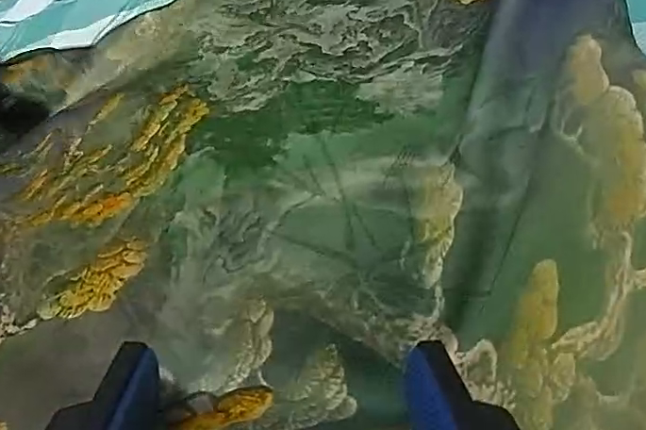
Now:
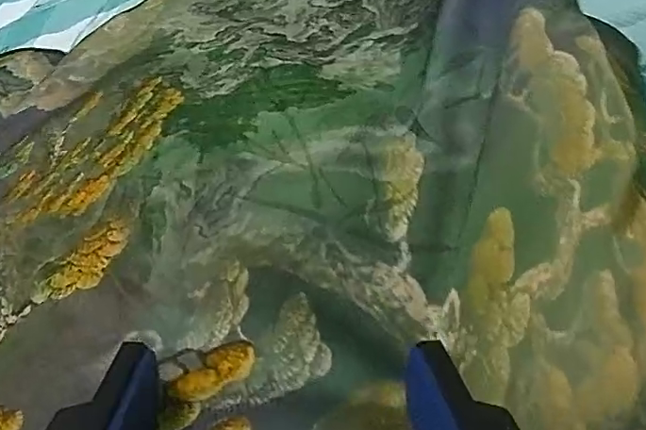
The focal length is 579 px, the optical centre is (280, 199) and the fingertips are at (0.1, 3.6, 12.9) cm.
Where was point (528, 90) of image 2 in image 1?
[582, 130]
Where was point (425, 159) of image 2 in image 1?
[465, 193]
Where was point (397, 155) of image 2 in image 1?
[435, 188]
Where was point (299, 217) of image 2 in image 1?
[330, 259]
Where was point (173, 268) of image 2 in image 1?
[191, 300]
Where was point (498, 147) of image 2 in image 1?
[546, 189]
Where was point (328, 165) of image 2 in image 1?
[362, 200]
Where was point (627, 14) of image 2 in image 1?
out of view
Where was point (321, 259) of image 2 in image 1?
[353, 309]
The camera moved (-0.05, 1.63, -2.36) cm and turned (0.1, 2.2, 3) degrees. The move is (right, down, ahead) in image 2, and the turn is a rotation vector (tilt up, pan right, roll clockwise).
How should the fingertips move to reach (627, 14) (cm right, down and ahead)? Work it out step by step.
Match in image 1: out of view, so can't triangulate
Estimated depth ≈ 22.2 cm
Right of the camera ≈ 16.0 cm
Down from the camera ≈ -8.6 cm
Offset = (right, down, depth) - fingertips = (16.0, -8.6, 22.2) - (0.1, 3.6, 12.9) = (15.9, -12.2, 9.3) cm
Between the fingers? no
